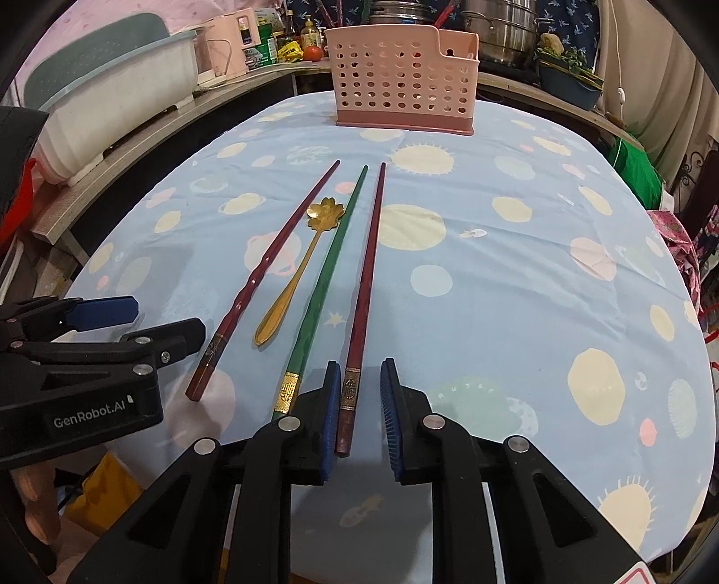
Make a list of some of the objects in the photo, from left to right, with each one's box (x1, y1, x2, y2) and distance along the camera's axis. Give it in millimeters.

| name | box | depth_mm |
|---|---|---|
| dark red chopstick | [185, 160, 340, 402] | 128 |
| gold flower spoon | [254, 198, 344, 346] | 193 |
| green chopstick | [272, 165, 368, 420] | 130 |
| dark red chopstick | [335, 163, 386, 458] | 122 |

